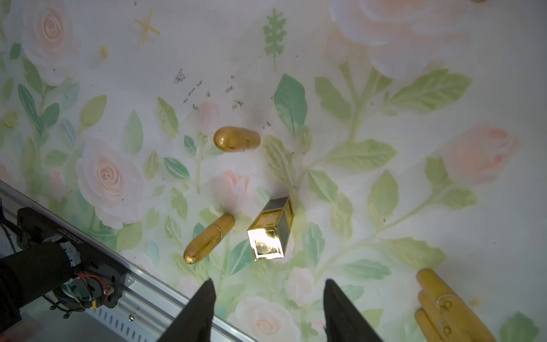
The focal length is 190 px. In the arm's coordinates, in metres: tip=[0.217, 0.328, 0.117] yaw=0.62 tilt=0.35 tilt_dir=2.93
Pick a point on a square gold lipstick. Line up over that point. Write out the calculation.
Square gold lipstick: at (271, 228)
Spot straight below the gripper: (283, 244)
Error right in the picture ~ -0.009 m
Error up in the picture ~ 0.009 m
Picture right, in the arm's axes = (cos(yaw), sin(yaw)) = (cos(0.62), sin(0.62)) = (0.814, 0.581)
Picture up, in the arm's axes = (-sin(yaw), cos(yaw)) = (-0.581, 0.814)
Move = error right * picture right + error up * picture up = -0.009 * (0.814, 0.581) + 0.009 * (-0.581, 0.814) = (-0.013, 0.002) m
Target = tip + move = (0.217, 0.328) + (-0.013, 0.002) = (0.204, 0.330) m
Distance to move = sqrt((-0.013)**2 + 0.002**2) = 0.013 m
Lined up to begin with (within 0.02 m)? 0.013 < 0.02, so yes
